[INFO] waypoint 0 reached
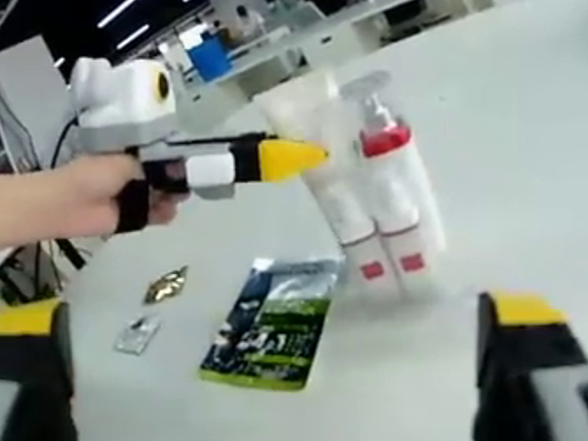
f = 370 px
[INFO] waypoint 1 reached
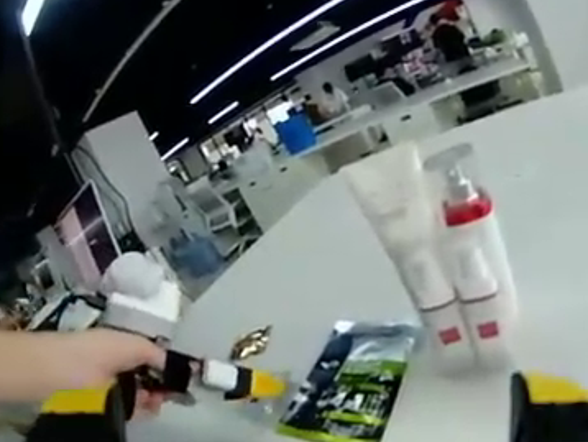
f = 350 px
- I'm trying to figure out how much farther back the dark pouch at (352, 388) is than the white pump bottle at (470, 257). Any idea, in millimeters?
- ~87 mm
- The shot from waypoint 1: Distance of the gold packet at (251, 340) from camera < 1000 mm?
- Yes
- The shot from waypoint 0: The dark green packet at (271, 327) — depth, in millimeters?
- ~327 mm
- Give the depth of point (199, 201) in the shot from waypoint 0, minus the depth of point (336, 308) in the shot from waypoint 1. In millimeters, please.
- 242 mm
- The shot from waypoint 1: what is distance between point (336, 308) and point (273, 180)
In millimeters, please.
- ~2630 mm
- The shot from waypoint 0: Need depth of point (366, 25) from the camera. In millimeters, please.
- ~2559 mm
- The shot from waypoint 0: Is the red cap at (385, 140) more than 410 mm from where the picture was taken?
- No
